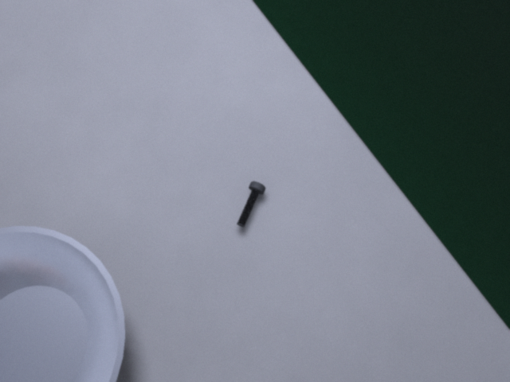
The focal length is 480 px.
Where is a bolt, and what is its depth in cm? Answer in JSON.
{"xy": [251, 201], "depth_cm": 27.0}
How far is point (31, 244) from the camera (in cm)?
24.6
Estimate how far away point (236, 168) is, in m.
0.28
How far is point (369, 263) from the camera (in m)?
0.27
